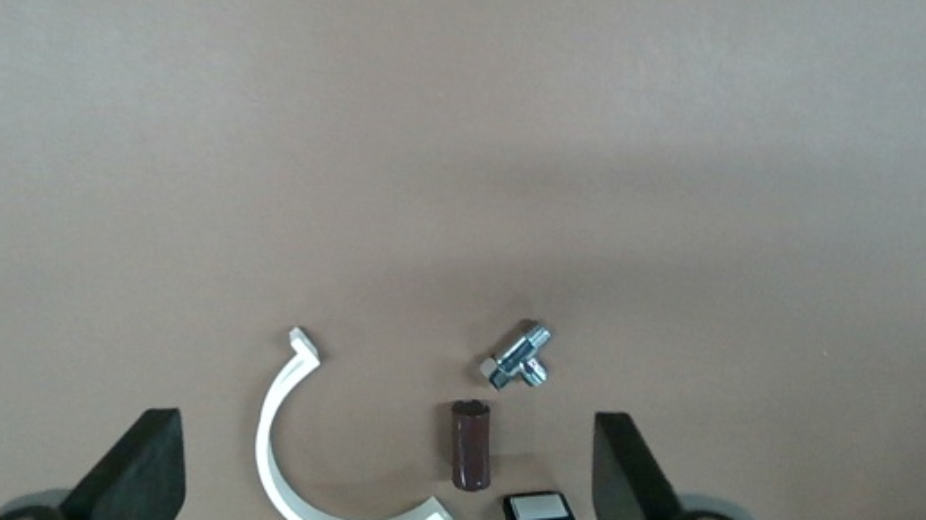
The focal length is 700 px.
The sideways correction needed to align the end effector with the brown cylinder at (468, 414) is 3.7 centimeters to the right.
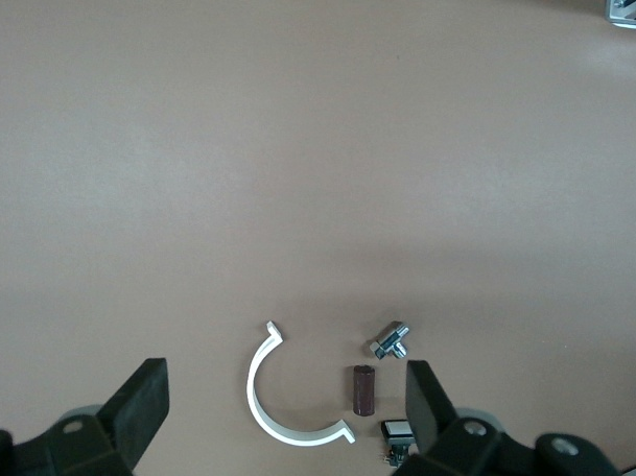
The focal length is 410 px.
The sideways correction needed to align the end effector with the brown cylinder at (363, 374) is 7.9 centimeters to the right.
